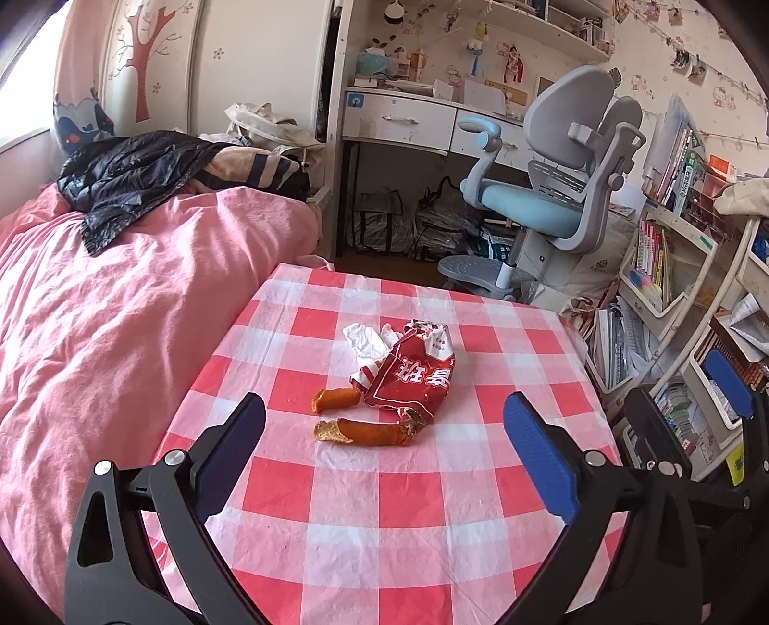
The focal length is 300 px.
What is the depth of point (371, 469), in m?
0.24
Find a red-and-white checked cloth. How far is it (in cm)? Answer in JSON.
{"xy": [436, 530], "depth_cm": 19.4}
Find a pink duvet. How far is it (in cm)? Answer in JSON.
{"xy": [129, 319], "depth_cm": 24.9}
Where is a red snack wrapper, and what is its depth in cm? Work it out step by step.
Position in the image: (412, 381)
Opposite edges: (392, 349), (441, 401)
Apparent size = √((441 − 392)² + (401 − 349)²) = 71 px
True size ≈ 7.7 cm
Distance from the camera = focal length × true size / apparent size = 300 × 7.7 / 71 = 32.5 cm
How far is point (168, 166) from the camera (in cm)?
49.2
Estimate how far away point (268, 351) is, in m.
0.33
